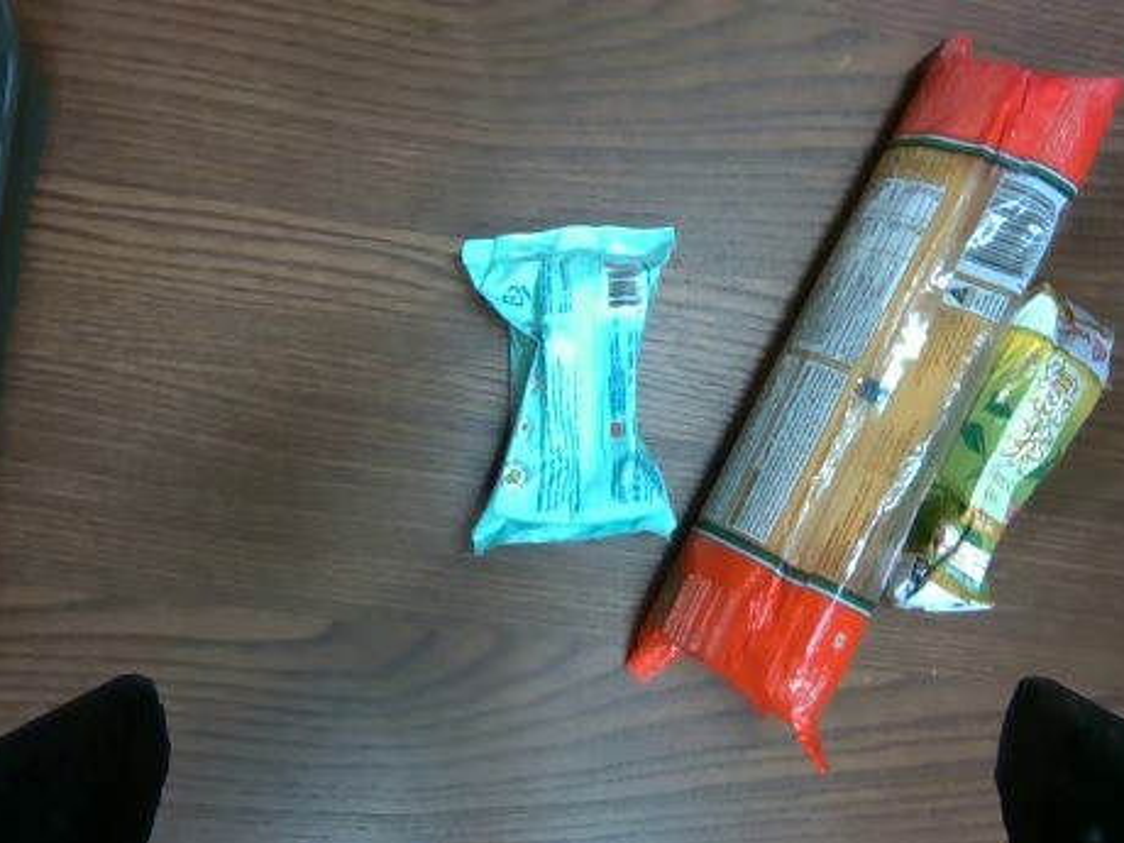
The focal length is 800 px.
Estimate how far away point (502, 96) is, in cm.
33.1
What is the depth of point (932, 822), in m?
0.360
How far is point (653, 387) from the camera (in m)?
0.340
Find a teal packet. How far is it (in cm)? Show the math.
Location: (563, 279)
Edges: (567, 228), (578, 538)
Size in the image = √((578 - 567)² + (538 - 228)²) = 310 px
Physical size ≈ 12.3 cm
Distance = focal length · physical size / size in the image = 800 · 12.3 / 310 = 31.7 cm
